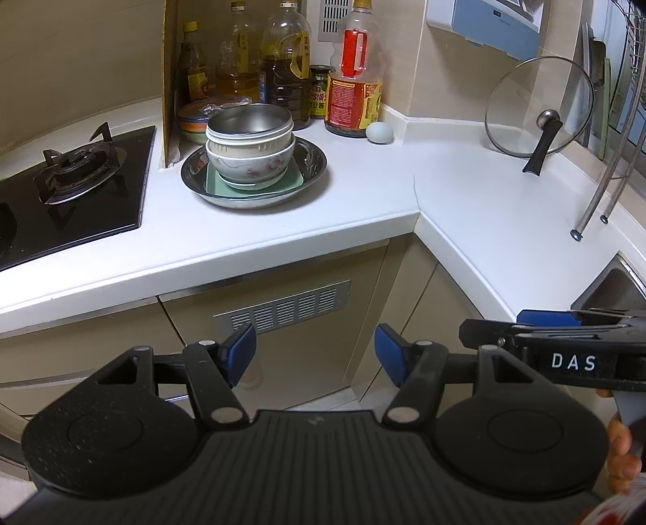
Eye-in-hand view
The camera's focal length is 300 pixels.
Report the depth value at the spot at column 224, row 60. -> 548 millimetres
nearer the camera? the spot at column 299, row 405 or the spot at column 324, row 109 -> the spot at column 324, row 109
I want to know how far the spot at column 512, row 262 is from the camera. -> 353 millimetres
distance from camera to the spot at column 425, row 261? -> 454 millimetres
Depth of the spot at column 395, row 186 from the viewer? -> 457 millimetres
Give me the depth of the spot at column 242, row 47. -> 517 millimetres
